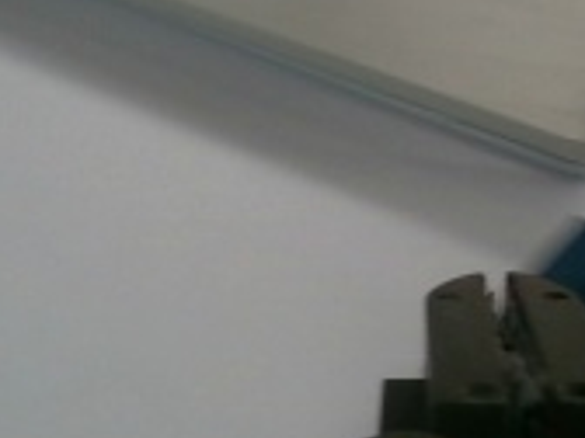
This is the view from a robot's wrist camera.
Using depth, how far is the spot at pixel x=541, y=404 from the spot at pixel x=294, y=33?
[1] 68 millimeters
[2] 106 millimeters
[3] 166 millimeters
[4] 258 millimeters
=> 4
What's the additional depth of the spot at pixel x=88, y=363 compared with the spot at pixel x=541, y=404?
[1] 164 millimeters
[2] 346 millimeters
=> 1
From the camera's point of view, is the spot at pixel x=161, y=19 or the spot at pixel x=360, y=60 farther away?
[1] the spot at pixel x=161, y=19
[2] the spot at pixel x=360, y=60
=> 1
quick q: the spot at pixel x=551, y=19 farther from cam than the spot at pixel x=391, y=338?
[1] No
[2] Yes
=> 2
